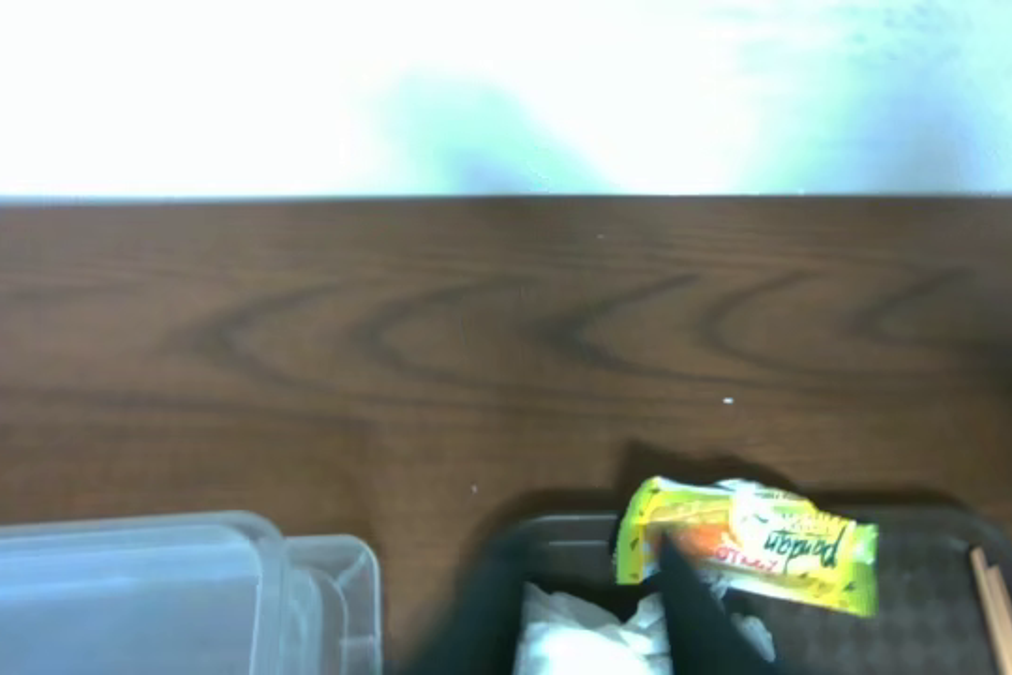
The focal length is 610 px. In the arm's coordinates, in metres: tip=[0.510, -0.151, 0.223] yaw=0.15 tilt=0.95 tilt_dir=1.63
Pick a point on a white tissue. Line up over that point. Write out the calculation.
White tissue: at (576, 644)
Going straight down, the gripper lands at: (518, 625)
Gap right in the picture ≈ 0.024 m
Gap up in the picture ≈ -0.009 m
Picture right, in the arm's axes = (cos(yaw), sin(yaw)) = (cos(0.15), sin(0.15)) = (0.989, 0.149)
Picture up, in the arm's axes = (-sin(yaw), cos(yaw)) = (-0.149, 0.989)
Move = gap right × picture right + gap up × picture up = 0.024 × (0.989, 0.149) + (-0.009) × (-0.149, 0.989) = (0.025, -0.005) m
Target = tip + move = (0.510, -0.151) + (0.025, -0.005) = (0.535, -0.156) m
Length of the move = √(0.025² + (-0.005)²) = 0.025 m
Lined up to begin with (within 0.02 m)? 0.025 ≥ 0.02, so no
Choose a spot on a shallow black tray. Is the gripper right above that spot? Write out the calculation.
Shallow black tray: at (922, 636)
Going straight down, the gripper lands at: (518, 625)
Gap right in the picture ≈ 0.207 m
Gap up in the picture ≈ -0.003 m
Picture right, in the arm's axes = (cos(yaw), sin(yaw)) = (cos(0.15), sin(0.15)) = (0.989, 0.149)
Picture up, in the arm's axes = (-sin(yaw), cos(yaw)) = (-0.149, 0.989)
Move = gap right × picture right + gap up × picture up = 0.207 × (0.989, 0.149) + (-0.003) × (-0.149, 0.989) = (0.205, 0.028) m
Target = tip + move = (0.510, -0.151) + (0.205, 0.028) = (0.715, -0.123) m
Length of the move = √(0.205² + 0.028²) = 0.207 m
Lined up (within 0.02 m)? 0.207 ≥ 0.02, so no
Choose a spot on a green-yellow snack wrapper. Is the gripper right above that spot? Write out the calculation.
Green-yellow snack wrapper: at (789, 552)
Going straight down, the gripper lands at: (518, 625)
Gap right in the picture ≈ 0.135 m
Gap up in the picture ≈ 0.035 m
Picture right, in the arm's axes = (cos(yaw), sin(yaw)) = (cos(0.15), sin(0.15)) = (0.989, 0.149)
Picture up, in the arm's axes = (-sin(yaw), cos(yaw)) = (-0.149, 0.989)
Move = gap right × picture right + gap up × picture up = 0.135 × (0.989, 0.149) + 0.035 × (-0.149, 0.989) = (0.128, 0.055) m
Target = tip + move = (0.510, -0.151) + (0.128, 0.055) = (0.638, -0.096) m
Length of the move = √(0.128² + 0.055²) = 0.139 m
Lined up (within 0.02 m)? 0.139 ≥ 0.02, so no
